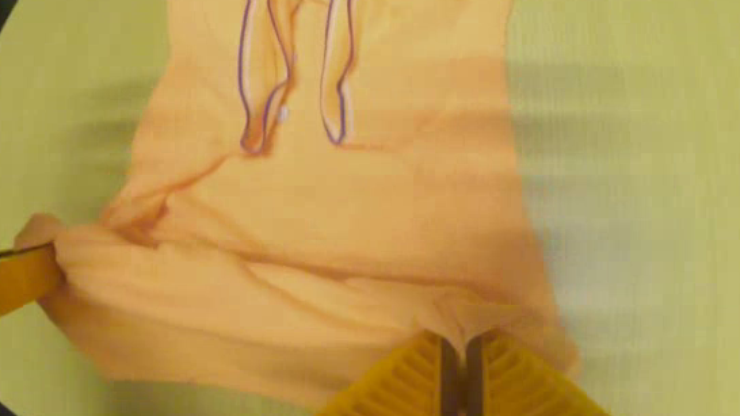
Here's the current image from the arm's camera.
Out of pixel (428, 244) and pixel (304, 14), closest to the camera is pixel (428, 244).
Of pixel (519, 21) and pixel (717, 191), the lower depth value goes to pixel (717, 191).
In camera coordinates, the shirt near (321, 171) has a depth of 243 mm.
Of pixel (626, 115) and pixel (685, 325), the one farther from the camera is pixel (626, 115).
